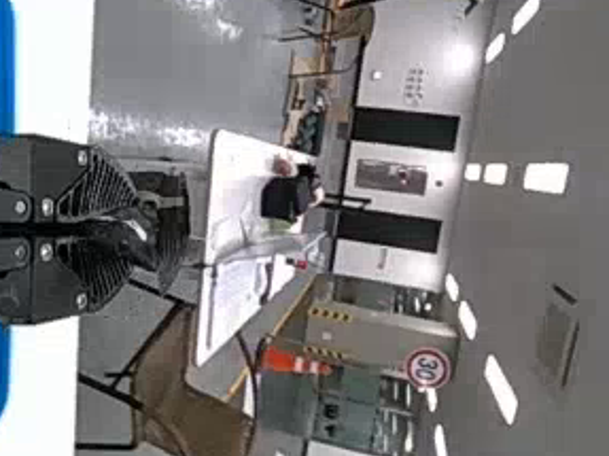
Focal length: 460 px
(1) Of the surface at (359,253) and the surface at (557,389), which lies nearer to the camera?
Solution: the surface at (557,389)
(2) Which is closer to where the photo was taken from, the surface at (272,225) or the surface at (291,54)?
Solution: the surface at (272,225)
(3) Give the depth of the surface at (425,251) relative to the camera. Report lengths in m. Round it.
Solution: 9.4 m
